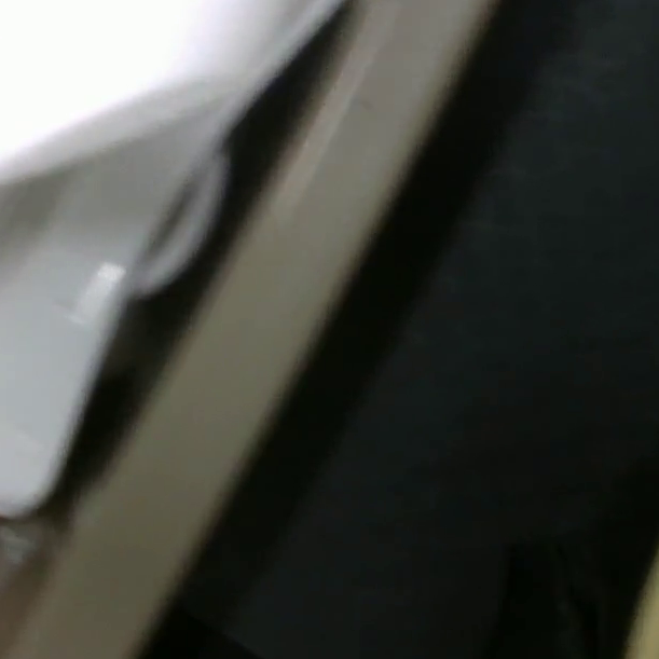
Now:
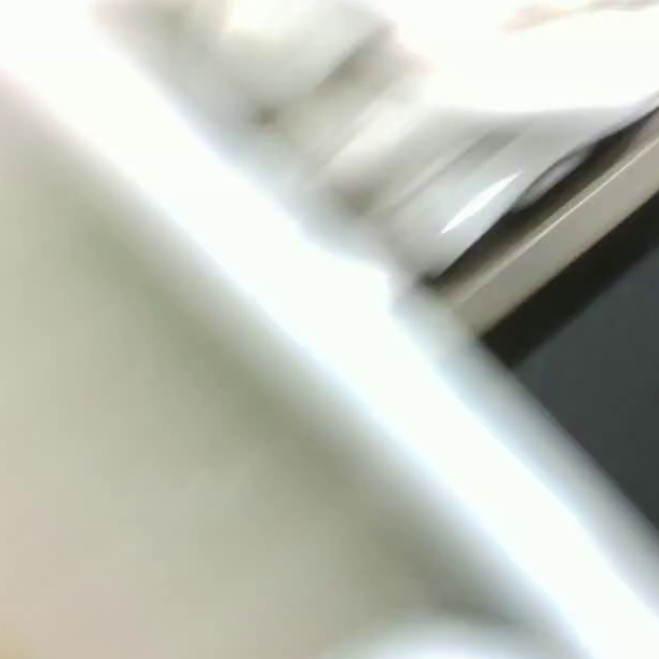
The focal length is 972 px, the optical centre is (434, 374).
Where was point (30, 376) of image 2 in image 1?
out of view
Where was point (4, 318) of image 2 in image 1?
out of view
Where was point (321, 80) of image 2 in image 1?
out of view
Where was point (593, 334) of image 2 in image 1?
[378, 459]
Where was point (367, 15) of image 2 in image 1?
out of view
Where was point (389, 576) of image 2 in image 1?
out of view
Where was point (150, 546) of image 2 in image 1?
out of view
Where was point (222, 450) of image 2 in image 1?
out of view
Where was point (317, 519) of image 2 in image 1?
out of view
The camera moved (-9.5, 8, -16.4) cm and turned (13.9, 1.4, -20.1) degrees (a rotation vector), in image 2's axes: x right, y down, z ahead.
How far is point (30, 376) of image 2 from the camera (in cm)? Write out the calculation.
In image 1: out of view, so can't triangulate
Depth ≈ 36.4 cm
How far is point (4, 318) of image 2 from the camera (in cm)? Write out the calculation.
In image 1: out of view, so can't triangulate
Depth ≈ 36.6 cm
